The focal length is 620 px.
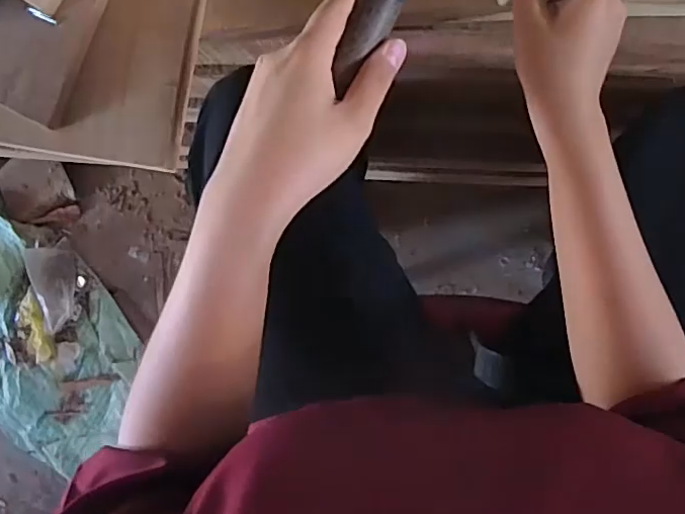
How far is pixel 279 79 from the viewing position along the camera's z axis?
0.32 meters

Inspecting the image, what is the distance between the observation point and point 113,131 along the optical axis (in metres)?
0.43

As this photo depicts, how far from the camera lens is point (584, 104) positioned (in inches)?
14.07

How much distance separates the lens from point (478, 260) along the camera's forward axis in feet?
3.45

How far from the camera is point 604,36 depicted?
0.35 meters

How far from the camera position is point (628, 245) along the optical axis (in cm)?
37.1

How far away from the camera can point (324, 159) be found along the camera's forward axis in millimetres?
327

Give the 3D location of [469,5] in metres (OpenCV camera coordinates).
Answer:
(0.091, -0.181, 0.418)

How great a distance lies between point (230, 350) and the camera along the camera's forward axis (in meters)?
0.34

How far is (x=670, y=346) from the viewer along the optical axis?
372 mm

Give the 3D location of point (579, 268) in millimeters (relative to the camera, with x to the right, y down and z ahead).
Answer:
(152, 10, 384)

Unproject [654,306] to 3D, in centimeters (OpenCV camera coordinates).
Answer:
(20.1, 3.8, 37.1)
